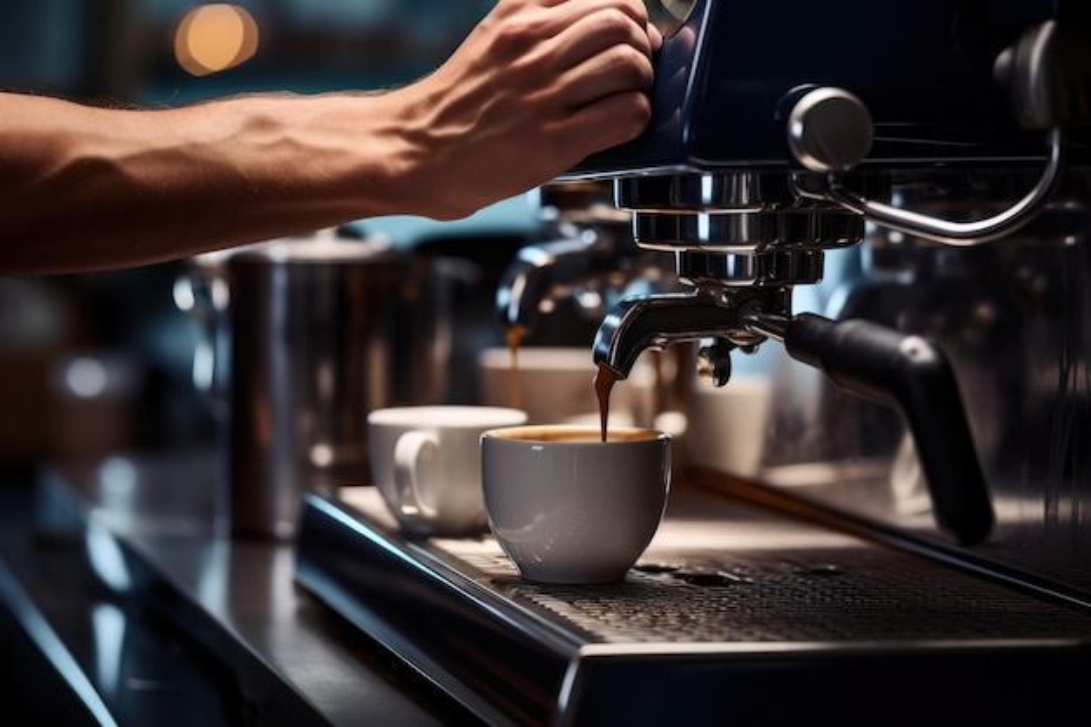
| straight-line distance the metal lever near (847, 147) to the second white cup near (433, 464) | 1 ft |
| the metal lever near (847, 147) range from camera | 3 ft |
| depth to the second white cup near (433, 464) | 4 ft |
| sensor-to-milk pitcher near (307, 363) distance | 5 ft |
